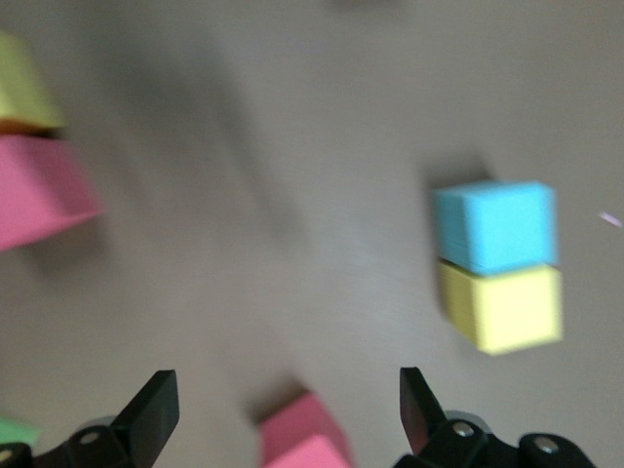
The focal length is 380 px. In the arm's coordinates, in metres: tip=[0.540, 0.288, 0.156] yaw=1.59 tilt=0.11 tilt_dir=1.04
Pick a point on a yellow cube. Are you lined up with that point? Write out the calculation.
Yellow cube: at (508, 312)
Spot straight below the gripper: (281, 274)
Gap right in the image ≈ 0.172 m
Gap up in the image ≈ -0.023 m
Image right, in the arm's axes = (cos(yaw), sin(yaw)) = (cos(1.59), sin(1.59)) = (-0.019, 1.000)
Image up, in the arm's axes = (-sin(yaw), cos(yaw)) = (-1.000, -0.019)
Move = gap right * image right + gap up * image up = 0.172 * (-0.019, 1.000) + (-0.023) * (-1.000, -0.019) = (0.020, 0.172) m
New position = tip + move = (0.540, 0.288) + (0.020, 0.172) = (0.560, 0.460) m
Distance to move = sqrt(0.020^2 + 0.172^2) = 0.173 m
Lined up (within 0.02 m)? 0.173 >= 0.02, so no
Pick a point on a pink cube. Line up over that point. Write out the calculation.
Pink cube: at (302, 436)
Spot straight below the gripper: (281, 274)
Gap right in the image ≈ 0.012 m
Gap up in the image ≈ -0.118 m
Image right, in the arm's axes = (cos(yaw), sin(yaw)) = (cos(1.59), sin(1.59)) = (-0.019, 1.000)
Image up, in the arm's axes = (-sin(yaw), cos(yaw)) = (-1.000, -0.019)
Move = gap right * image right + gap up * image up = 0.012 * (-0.019, 1.000) + (-0.118) * (-1.000, -0.019) = (0.118, 0.014) m
New position = tip + move = (0.540, 0.288) + (0.118, 0.014) = (0.658, 0.302) m
Distance to move = sqrt(0.118^2 + 0.014^2) = 0.119 m
Lined up to begin with (within 0.02 m)? 0.119 >= 0.02, so no
